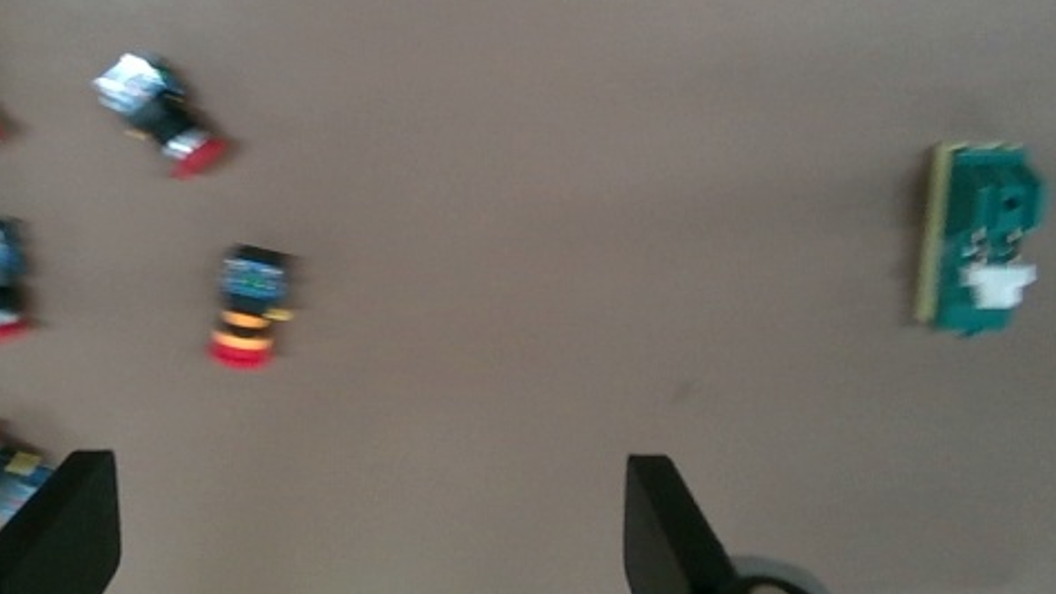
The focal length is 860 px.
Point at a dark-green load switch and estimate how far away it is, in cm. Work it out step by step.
Location: (983, 194)
Opposite edges: (970, 335), (992, 145)
Apparent size = √((992 − 970)² + (335 − 145)²) = 191 px
True size ≈ 12.4 cm
Distance from the camera = focal length × true size ÷ apparent size = 860 × 12.4 ÷ 191 = 55.8 cm
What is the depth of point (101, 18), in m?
0.55
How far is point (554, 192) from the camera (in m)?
0.57
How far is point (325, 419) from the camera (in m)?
0.61
